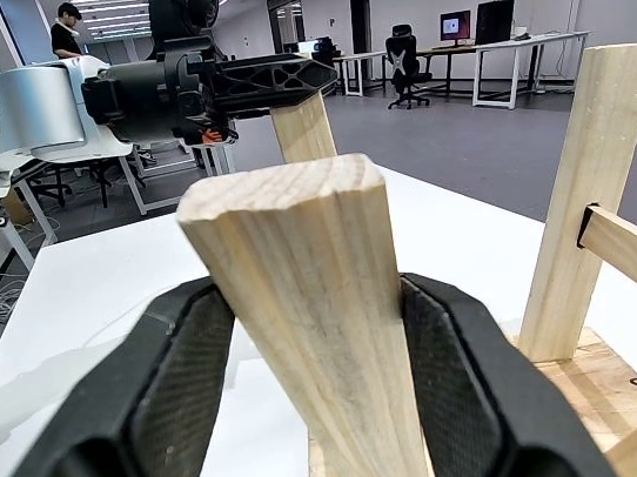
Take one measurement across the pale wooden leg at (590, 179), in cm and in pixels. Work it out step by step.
Actual span ≈ 21.6 cm
Edges: (547, 359), (623, 46)
Apparent span = √((623 − 547)² + (359 − 46)²) = 322 px
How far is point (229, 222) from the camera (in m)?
0.079
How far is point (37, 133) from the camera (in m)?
0.220
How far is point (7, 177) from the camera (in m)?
0.253
